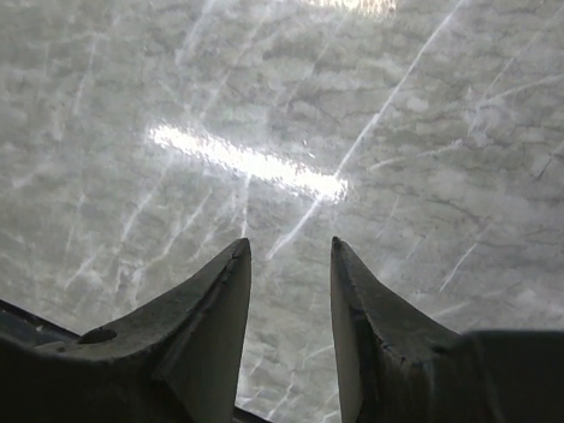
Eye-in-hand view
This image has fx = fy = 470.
Seen from the camera, which is farther off, the surface at column 193, row 328 or the surface at column 404, row 154?

The surface at column 404, row 154, I'd say.

Estimate the camera's range to the surface at column 202, row 152.

I'd say 265 millimeters.

Tell me the distance from the viewpoint to the surface at column 255, row 183.

258 millimeters or so.

